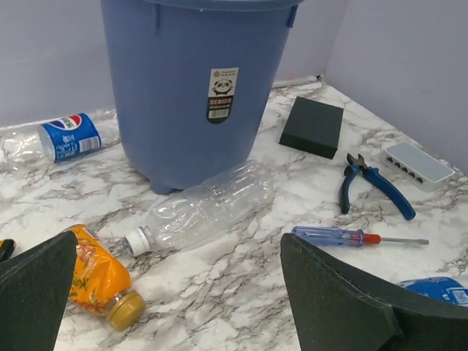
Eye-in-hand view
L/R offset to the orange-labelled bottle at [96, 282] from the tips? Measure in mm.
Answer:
left: 92 millimeters
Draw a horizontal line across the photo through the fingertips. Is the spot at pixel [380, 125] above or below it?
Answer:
above
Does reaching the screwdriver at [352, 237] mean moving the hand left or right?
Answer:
right
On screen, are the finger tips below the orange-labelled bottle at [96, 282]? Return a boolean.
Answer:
false
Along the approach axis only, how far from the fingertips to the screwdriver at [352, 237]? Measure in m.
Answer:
0.173 meters
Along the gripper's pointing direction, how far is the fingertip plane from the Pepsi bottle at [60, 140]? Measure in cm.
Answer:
31.6 centimeters
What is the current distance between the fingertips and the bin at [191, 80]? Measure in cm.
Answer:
23.5 centimeters
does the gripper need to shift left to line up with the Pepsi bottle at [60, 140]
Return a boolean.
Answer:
true
